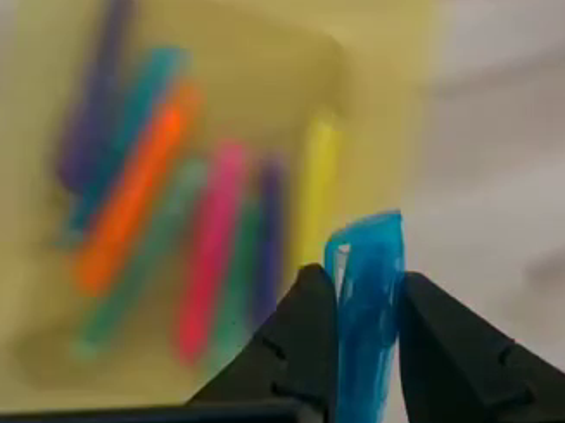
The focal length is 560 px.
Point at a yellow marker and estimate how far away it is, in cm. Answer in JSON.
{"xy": [323, 132], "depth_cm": 24.4}
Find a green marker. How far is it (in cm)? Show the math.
Pixel: (185, 187)
Opposite edges: (85, 357), (203, 161)
Size in pixels = √((203 - 85)² + (357 - 161)²) = 229 px
Physical size ≈ 8.9 cm
Distance from the camera = focal length × physical size / size in pixels = 560 × 8.9 / 229 = 21.8 cm
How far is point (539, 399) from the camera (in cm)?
6.1
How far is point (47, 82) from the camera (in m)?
0.218
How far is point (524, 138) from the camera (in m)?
0.270
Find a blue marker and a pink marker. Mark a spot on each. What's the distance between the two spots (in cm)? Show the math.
Blue marker: at (154, 78), depth ≈ 22.6 cm
Pink marker: at (216, 225), depth ≈ 23.0 cm
Difference across the image ≈ 6.5 cm
Depth difference = 23.0 - 22.6 = 0.4 cm
Distance = √(difference across the image² + depth difference²) = √(6.5² + 0.4²) = 6.5 cm
